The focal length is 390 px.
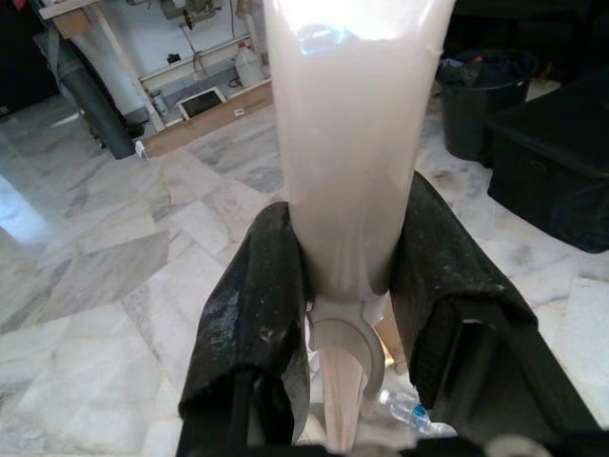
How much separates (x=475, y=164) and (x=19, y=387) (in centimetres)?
154.3

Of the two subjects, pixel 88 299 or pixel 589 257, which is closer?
pixel 589 257

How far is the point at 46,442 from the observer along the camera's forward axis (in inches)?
36.82

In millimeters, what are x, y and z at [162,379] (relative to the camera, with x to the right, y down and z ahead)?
(-364, 397, 982)

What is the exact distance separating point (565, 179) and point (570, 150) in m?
0.07

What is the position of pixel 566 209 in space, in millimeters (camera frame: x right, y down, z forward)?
(636, -33, 932)

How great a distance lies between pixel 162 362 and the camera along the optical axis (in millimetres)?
1020

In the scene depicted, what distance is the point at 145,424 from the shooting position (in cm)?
90.7

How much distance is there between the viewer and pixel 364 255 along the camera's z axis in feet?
0.23

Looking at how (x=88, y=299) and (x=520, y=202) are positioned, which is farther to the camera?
(x=88, y=299)

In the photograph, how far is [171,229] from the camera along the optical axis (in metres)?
1.45

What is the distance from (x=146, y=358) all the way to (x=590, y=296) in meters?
1.11

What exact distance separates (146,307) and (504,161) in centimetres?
112.5

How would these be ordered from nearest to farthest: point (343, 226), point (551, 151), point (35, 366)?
point (343, 226), point (551, 151), point (35, 366)

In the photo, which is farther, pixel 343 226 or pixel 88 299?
pixel 88 299

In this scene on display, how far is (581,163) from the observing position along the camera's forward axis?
0.84 metres

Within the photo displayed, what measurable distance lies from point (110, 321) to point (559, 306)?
121.7cm

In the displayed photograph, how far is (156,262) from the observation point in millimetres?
1331

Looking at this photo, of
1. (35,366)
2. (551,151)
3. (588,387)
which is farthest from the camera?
(35,366)

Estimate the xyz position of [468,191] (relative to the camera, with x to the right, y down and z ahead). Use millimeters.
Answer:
(518, -101, 1217)

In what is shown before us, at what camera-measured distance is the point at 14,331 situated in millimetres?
1250

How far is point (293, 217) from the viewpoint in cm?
7.3

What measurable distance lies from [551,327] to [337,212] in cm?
97.5
